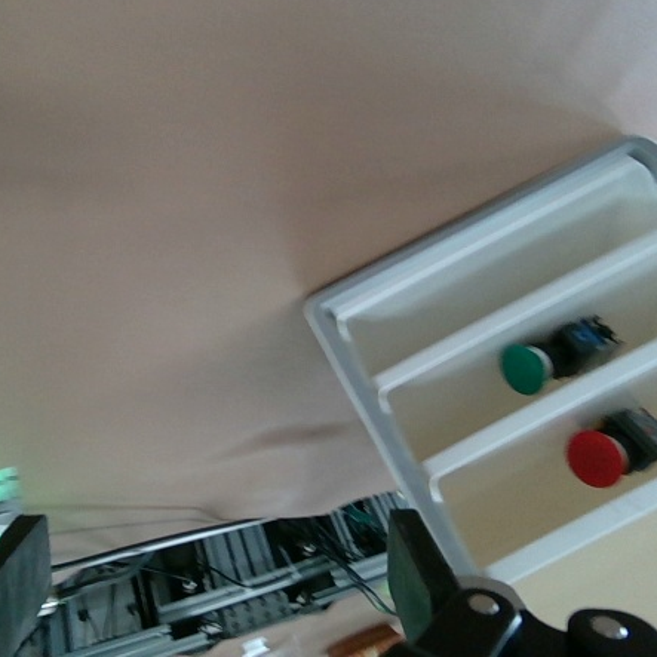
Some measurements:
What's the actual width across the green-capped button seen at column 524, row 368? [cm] About 3.6 centimetres.
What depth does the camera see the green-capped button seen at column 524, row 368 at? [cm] About 40.9 centimetres.
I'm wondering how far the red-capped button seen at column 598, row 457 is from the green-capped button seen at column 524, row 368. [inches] About 2.9 inches.
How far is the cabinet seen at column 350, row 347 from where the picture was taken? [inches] About 16.6 inches.
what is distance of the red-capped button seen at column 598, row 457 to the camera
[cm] About 38.0 centimetres.
